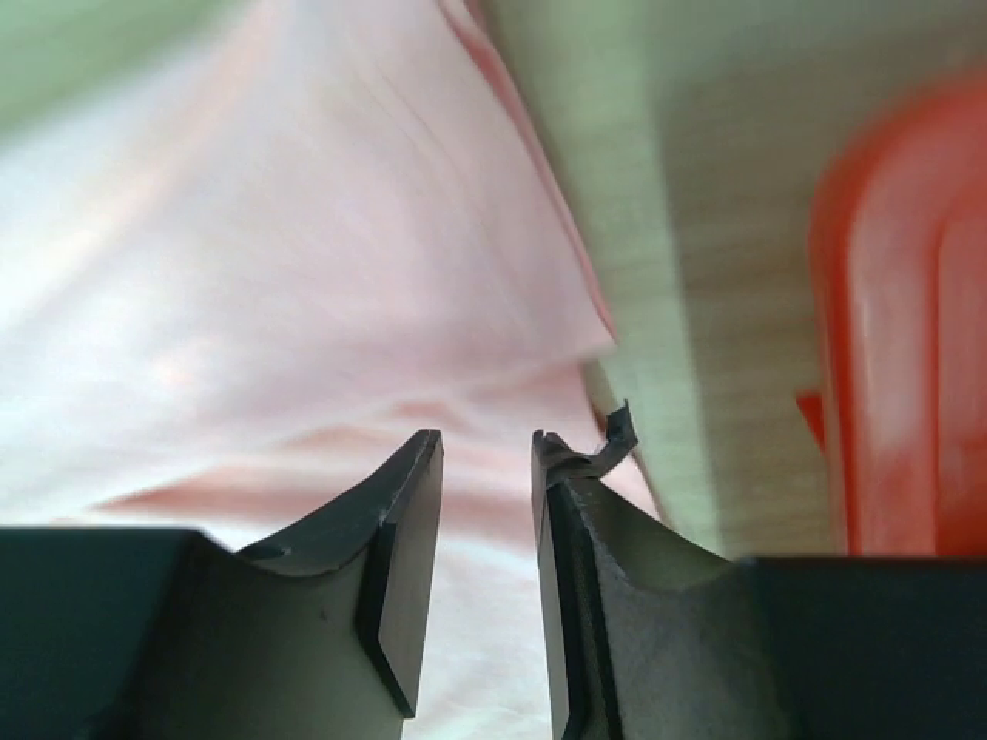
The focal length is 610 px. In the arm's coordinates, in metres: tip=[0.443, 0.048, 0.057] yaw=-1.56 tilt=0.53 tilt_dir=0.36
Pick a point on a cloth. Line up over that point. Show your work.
Cloth: pixel (293, 250)
Going straight down, the gripper lands at: (514, 377)
Gap right in the image ≈ -0.069 m
Gap up in the image ≈ 0.037 m
Image right, in the arm's axes = (cos(yaw), sin(yaw)) = (cos(-1.56), sin(-1.56)) = (0.011, -1.000)
Image up, in the arm's axes = (-sin(yaw), cos(yaw)) = (1.000, 0.011)
Move = gap right * image right + gap up * image up = -0.069 * (0.011, -1.000) + 0.037 * (1.000, 0.011) = (0.036, 0.069) m
New position = tip + move = (0.443, 0.048) + (0.036, 0.069) = (0.479, 0.117) m
Distance to move = sqrt(0.036^2 + 0.069^2) = 0.078 m
Lined up already (within 0.02 m)? 0.078 >= 0.02, so no
